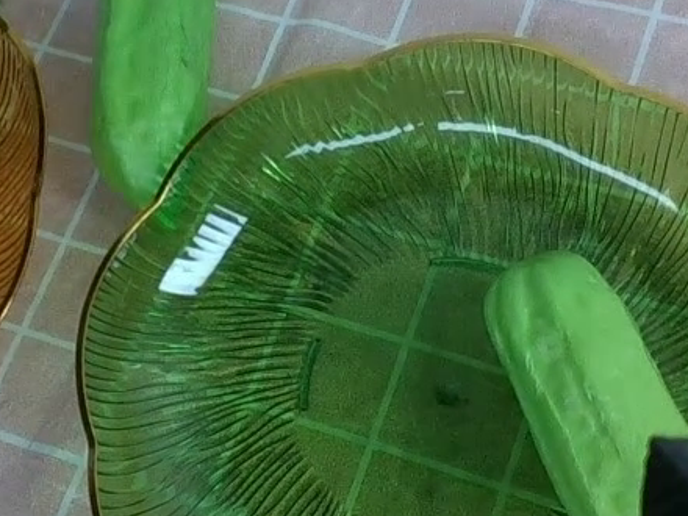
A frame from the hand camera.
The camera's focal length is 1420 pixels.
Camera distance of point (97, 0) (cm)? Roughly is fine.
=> 60
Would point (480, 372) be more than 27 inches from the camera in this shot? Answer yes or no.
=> No.
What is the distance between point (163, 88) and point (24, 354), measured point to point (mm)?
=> 114
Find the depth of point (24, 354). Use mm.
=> 533
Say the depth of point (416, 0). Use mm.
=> 578
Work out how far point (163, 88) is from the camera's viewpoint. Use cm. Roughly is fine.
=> 53
